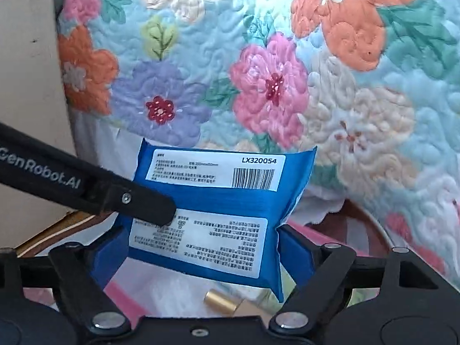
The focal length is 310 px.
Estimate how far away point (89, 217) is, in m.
0.527
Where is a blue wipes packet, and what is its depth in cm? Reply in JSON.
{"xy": [234, 199], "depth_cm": 14.0}
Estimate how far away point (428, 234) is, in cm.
25.8
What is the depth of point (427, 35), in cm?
19.6
